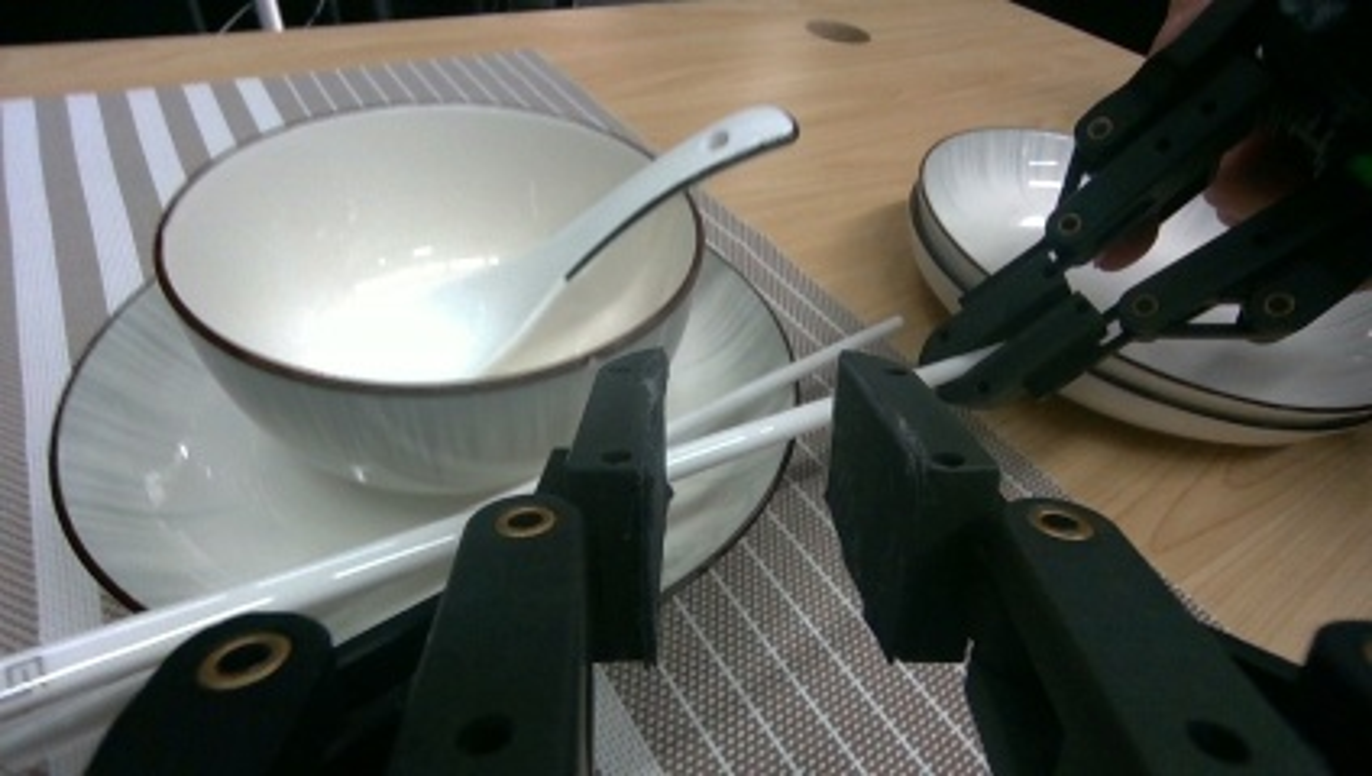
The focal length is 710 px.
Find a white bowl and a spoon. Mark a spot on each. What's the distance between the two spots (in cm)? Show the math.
White bowl: pixel (985, 211), depth ≈ 31.2 cm
Spoon: pixel (512, 292), depth ≈ 18.5 cm
Gap across the image ≈ 18.6 cm
Depth gap = 31.2 - 18.5 = 12.7 cm
Total distance = √(gap across the image² + depth gap²) = √(18.6² + 12.7²) = 22.5 cm
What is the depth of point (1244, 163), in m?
0.172
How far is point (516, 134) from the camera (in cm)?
19.9
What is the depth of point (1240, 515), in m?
0.224
